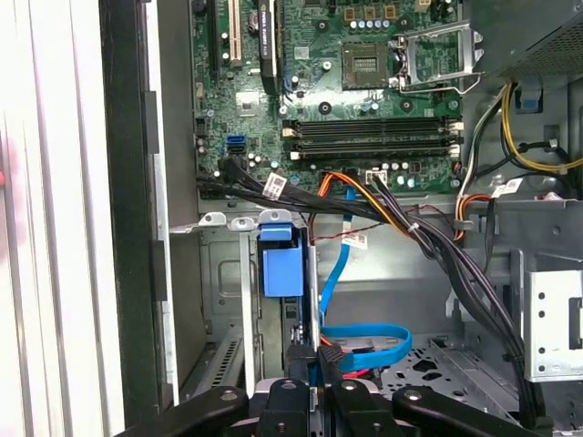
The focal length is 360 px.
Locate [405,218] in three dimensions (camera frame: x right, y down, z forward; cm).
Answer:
(9.0, -0.4, 28.1)

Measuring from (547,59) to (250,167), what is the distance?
25.1cm

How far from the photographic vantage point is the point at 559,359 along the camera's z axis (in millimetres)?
195

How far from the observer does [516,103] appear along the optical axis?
343 millimetres

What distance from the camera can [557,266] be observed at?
217 millimetres

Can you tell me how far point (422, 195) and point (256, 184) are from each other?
16.9cm

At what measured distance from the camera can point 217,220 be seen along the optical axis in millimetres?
196

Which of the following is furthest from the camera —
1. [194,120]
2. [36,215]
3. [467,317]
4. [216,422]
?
[36,215]

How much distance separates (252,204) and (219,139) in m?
0.067

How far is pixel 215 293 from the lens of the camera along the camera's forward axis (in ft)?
1.165

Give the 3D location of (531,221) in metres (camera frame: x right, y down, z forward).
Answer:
(0.163, -0.001, 0.242)

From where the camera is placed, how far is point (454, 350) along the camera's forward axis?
0.343m

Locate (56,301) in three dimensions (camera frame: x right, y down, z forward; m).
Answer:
(-0.238, 0.079, 0.364)

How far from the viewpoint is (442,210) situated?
1.126 ft

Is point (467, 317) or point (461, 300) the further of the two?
point (467, 317)

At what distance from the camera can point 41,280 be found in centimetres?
36.3

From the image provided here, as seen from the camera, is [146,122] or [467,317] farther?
[467,317]

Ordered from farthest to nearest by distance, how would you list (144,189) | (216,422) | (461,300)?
1. (461,300)
2. (144,189)
3. (216,422)

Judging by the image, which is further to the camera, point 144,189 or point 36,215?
point 36,215

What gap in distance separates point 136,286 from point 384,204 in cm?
19.4

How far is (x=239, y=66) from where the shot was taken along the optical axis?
33.2 centimetres

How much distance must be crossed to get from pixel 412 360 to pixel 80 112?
15.65 inches

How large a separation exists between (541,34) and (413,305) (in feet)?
0.803
